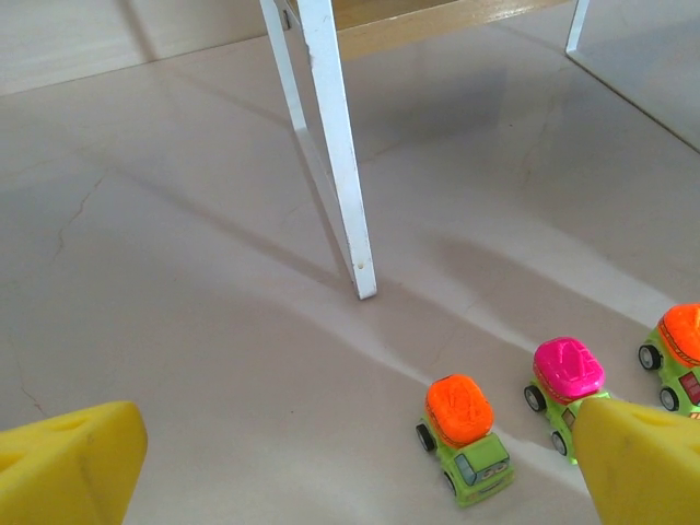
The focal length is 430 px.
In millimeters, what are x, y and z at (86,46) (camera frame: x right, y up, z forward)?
(-311, 254, 502)

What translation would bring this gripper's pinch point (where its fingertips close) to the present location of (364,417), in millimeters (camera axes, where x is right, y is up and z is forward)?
(6, -48, 135)

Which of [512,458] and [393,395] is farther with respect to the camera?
[393,395]

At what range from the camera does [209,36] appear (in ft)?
1.74

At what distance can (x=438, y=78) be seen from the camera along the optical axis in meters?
0.43

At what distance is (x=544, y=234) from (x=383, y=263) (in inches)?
4.37

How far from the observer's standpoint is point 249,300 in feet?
0.94

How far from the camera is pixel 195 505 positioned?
0.21 meters

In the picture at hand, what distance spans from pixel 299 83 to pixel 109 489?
434mm

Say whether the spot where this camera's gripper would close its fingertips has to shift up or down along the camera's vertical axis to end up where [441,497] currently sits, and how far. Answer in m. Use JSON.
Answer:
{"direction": "down", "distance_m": 0.076}

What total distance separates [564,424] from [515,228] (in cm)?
14.1

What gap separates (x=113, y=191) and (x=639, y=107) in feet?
1.51

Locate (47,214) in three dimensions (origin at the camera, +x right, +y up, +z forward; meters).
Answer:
(-0.261, 0.040, 0.366)

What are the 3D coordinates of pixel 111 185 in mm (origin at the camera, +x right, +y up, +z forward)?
(-215, 69, 383)

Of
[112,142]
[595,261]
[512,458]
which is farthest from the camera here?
[112,142]

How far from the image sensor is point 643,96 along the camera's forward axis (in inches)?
14.69

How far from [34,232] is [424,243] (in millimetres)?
319

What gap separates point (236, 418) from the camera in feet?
0.77

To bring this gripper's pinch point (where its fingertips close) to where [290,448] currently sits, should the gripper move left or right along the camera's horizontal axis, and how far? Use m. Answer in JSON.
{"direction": "left", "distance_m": 0.033}

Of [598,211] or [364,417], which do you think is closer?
[364,417]

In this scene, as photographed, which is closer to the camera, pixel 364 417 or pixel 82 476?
pixel 82 476

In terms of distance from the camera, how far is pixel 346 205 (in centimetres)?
21.4

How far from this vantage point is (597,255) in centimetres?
27.6

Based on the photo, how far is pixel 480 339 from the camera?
0.816 ft

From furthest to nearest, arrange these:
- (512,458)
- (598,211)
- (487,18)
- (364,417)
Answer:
(598,211)
(364,417)
(512,458)
(487,18)

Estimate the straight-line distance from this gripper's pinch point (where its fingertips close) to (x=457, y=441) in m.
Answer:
0.11

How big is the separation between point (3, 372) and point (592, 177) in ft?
1.40
